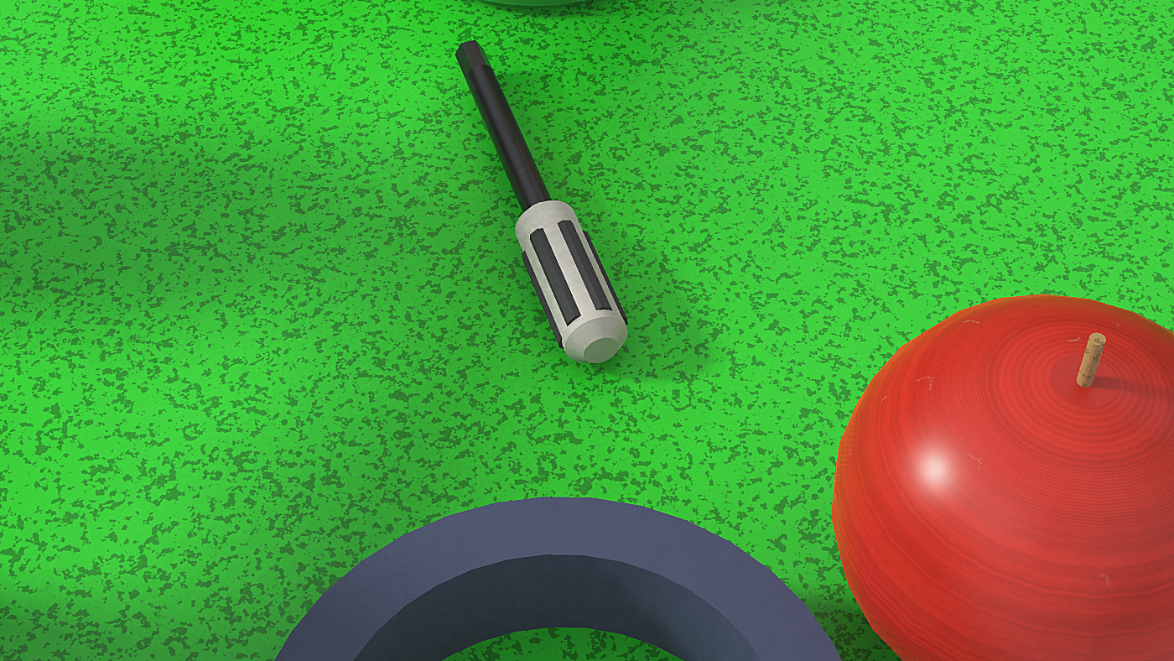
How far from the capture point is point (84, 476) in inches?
13.87

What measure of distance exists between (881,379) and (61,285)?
18.6cm

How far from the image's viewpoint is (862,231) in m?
0.392

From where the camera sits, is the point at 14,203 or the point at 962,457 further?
the point at 14,203

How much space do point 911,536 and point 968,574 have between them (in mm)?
11

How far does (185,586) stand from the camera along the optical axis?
0.335m

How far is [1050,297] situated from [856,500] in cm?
4.8

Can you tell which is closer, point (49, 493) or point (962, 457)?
point (962, 457)

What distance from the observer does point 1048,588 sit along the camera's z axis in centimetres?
26.9

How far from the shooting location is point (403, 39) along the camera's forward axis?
438 millimetres

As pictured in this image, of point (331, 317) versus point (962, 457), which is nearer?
point (962, 457)

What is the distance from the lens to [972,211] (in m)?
0.396

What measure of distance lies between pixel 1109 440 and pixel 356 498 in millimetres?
147

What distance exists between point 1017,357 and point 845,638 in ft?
0.231

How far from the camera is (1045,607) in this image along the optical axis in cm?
27.1

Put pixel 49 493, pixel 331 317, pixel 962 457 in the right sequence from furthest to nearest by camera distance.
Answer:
pixel 331 317 > pixel 49 493 > pixel 962 457

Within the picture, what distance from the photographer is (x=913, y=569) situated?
28.0cm

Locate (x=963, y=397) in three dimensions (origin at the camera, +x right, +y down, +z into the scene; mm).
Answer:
(60, 11, 281)

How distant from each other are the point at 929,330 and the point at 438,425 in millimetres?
107

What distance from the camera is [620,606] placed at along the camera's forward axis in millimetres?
319

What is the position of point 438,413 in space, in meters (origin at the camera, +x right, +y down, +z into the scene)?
(-0.030, 0.017, 0.361)

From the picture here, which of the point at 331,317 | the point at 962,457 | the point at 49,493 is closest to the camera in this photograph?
the point at 962,457

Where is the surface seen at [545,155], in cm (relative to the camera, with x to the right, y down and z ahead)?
(-1.0, -4.0, 41.0)
